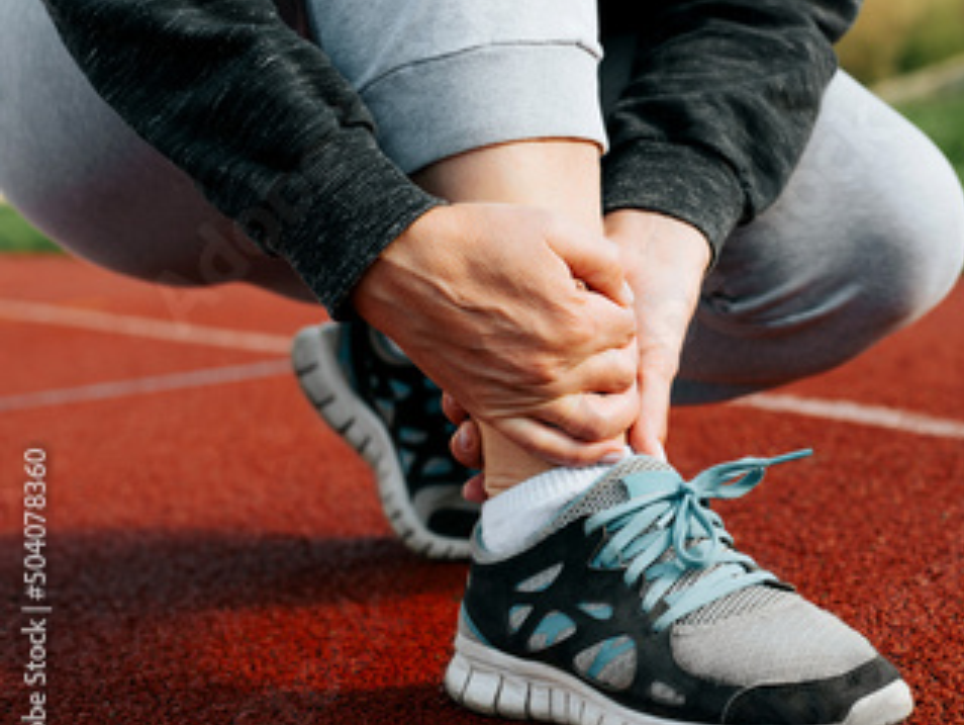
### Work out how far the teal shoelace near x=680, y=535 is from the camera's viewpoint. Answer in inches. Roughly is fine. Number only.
42

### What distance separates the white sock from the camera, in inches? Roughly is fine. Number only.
42

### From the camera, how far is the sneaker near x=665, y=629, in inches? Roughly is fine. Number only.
41

